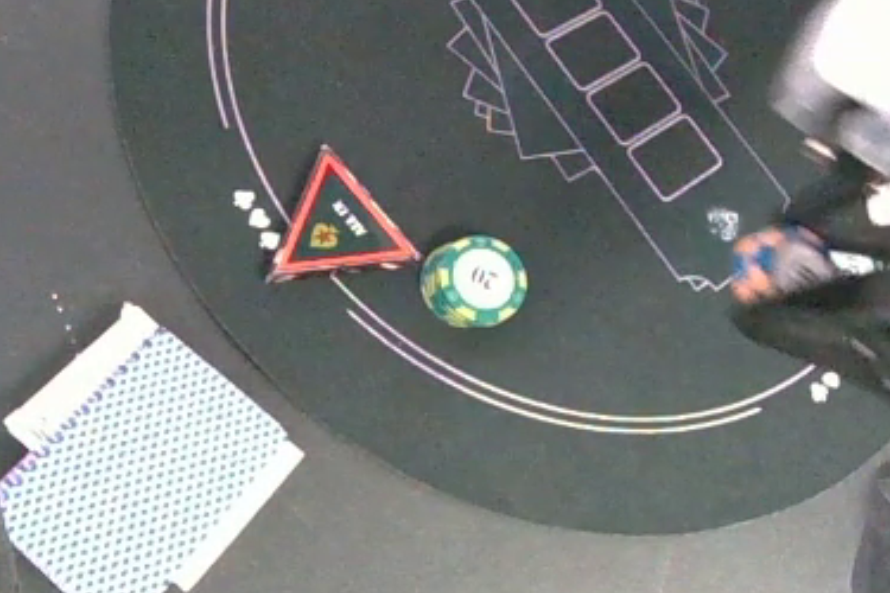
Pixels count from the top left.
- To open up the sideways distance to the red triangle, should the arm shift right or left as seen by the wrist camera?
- right
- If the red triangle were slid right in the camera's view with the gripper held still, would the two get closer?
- yes
